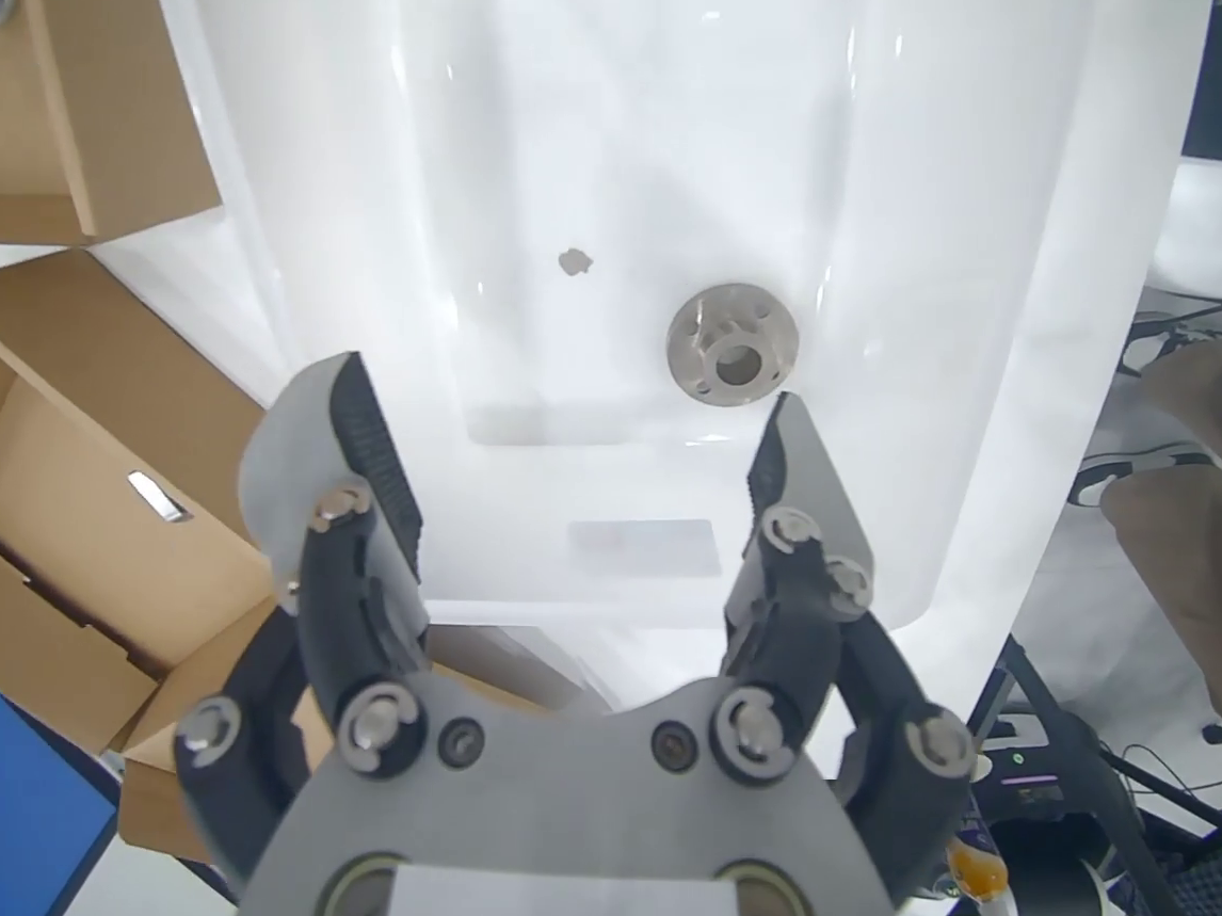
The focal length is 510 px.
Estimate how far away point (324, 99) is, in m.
0.195
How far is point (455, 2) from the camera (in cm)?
17.5
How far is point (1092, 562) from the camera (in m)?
1.009
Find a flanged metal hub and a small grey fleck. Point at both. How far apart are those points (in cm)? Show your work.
Flanged metal hub: at (735, 346), depth ≈ 20.8 cm
Small grey fleck: at (575, 259), depth ≈ 21.4 cm
Gap in the image plane ≈ 7.5 cm
Depth gap = 21.4 - 20.8 = 0.6 cm
Straight-line distance = sqrt(gap in the image plane^2 + depth gap^2) = sqrt(7.5^2 + 0.6^2) = 7.5 cm
